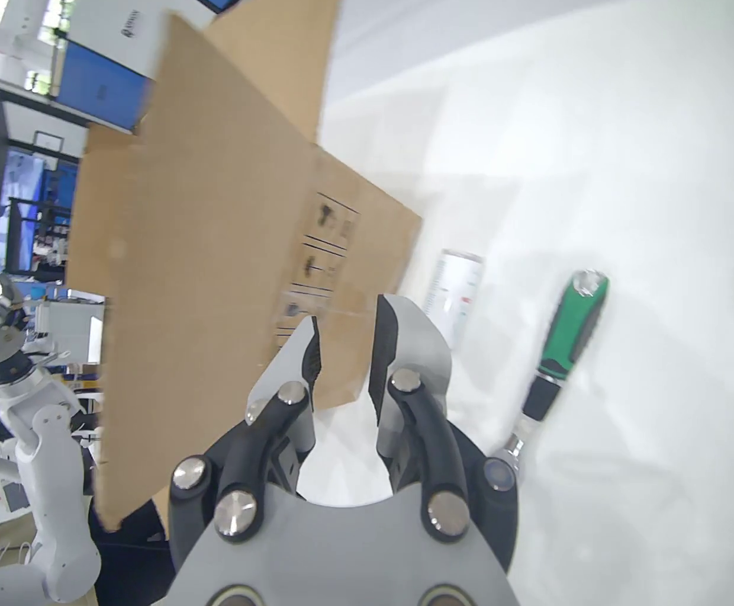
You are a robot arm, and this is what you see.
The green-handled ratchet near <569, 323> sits 21.6 centimetres from the camera.
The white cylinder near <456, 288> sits 26.6 centimetres from the camera.
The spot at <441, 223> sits 31.3 centimetres from the camera.
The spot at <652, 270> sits 20.3 centimetres from the camera.
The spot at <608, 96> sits 22.2 centimetres from the camera.
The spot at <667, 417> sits 19.2 centimetres from the camera.
